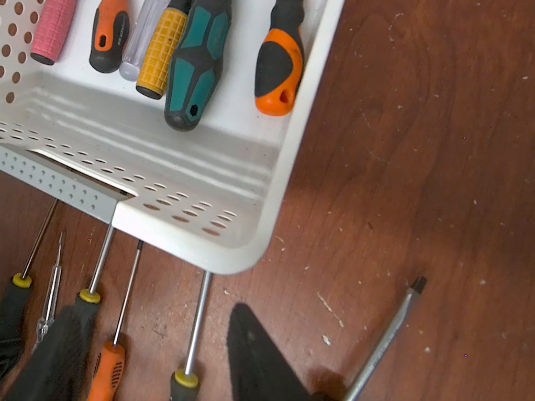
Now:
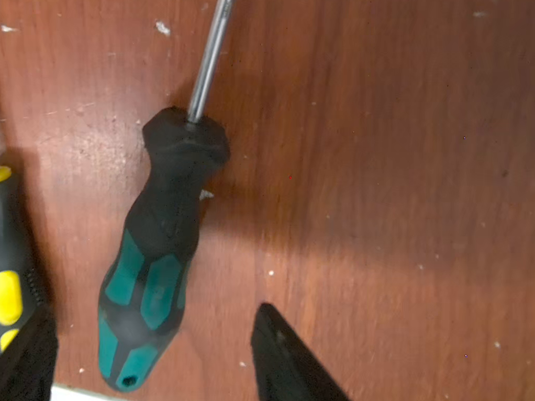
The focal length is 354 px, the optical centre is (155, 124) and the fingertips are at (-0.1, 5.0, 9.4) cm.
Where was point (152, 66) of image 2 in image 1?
[313, 359]
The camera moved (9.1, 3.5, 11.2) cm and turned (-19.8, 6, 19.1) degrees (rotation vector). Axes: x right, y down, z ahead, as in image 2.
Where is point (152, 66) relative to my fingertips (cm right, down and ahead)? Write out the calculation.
Same point in image 1: (313, 359)
Lens distortion: small
With the camera's turn undone = (313, 359) rotated by (19.8, -6, -19.1) degrees = (293, 161)
Shift in x = 293 - 152 = 141 px
Pixels from centre = 293 - 155 = 138 px
Depth = (focal length × move right - pixels from centre × move ahead) / shift = (354 × 9.1 - 138 × 11.2) / 141 = (3221.4 - 1545.6) / 141 = 1675.8 / 141 = 11.9 cm
Right of the camera = (x - centre x) × depth / focal length = (152 - 155) × 11.9 / 354 = -0.1 cm
Down from the camera = (y - centre y) × depth / focal length = (66 - 124) × 11.9 / 354 = -1.9 cm
Offset = (right, down, depth) - fingertips = (-0.1, -1.9, 11.9) - (-0.1, 5.0, 9.4) = (0.0, -6.9, 2.5) cm
Would the fingertips close on that exact spot? no
